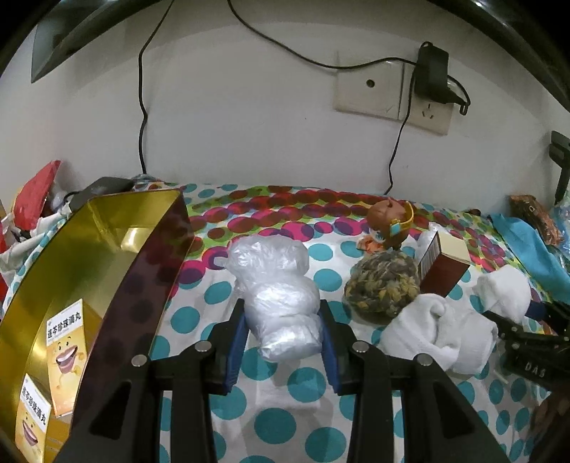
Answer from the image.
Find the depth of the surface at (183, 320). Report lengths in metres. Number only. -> 0.15
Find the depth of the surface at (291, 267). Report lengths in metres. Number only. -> 0.12
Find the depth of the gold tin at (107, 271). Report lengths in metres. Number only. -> 0.18
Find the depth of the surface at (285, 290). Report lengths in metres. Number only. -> 0.10
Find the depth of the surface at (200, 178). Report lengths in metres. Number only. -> 0.32
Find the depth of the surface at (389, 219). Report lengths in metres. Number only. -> 0.16
